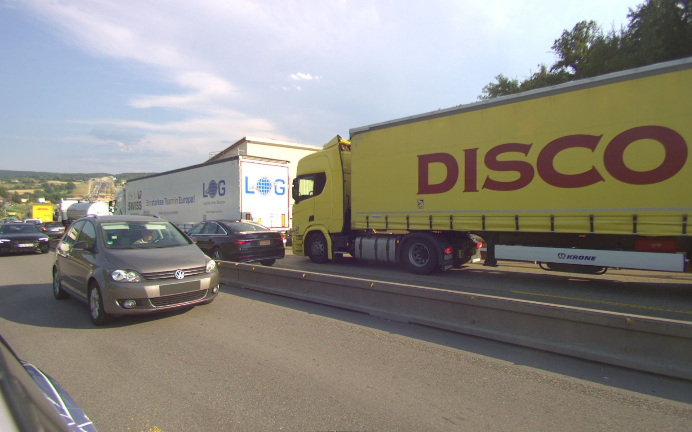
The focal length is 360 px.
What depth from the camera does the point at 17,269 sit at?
11771 mm

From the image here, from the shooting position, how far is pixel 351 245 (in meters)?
10.7

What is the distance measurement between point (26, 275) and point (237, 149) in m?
25.7

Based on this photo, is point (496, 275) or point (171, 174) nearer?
point (496, 275)

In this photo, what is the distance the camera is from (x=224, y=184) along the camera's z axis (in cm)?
1505

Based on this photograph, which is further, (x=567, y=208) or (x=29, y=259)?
(x=29, y=259)

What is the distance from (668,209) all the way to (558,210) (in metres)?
1.59

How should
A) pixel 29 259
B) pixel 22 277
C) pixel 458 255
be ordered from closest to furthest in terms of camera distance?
pixel 458 255 → pixel 22 277 → pixel 29 259

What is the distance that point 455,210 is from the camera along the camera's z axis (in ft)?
28.0

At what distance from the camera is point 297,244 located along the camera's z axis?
12215 mm

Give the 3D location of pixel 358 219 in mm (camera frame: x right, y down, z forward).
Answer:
(509, 142, 10377)

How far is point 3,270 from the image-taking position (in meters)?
11.6

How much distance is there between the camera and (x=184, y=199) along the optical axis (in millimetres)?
17538

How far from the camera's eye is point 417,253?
9.37 m

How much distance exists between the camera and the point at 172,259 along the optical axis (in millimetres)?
5966

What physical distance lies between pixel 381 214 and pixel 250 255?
3.65 meters

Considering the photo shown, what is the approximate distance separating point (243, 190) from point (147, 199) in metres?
9.53

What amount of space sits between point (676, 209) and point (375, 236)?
7.33 meters

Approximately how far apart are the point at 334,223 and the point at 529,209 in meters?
5.49

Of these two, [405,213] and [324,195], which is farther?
[324,195]

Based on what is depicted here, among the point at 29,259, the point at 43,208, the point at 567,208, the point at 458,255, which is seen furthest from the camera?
the point at 43,208

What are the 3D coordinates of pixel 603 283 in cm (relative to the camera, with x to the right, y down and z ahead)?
(517, 131, 706)

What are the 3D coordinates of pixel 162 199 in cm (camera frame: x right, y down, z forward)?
(-963, -79, 1939)
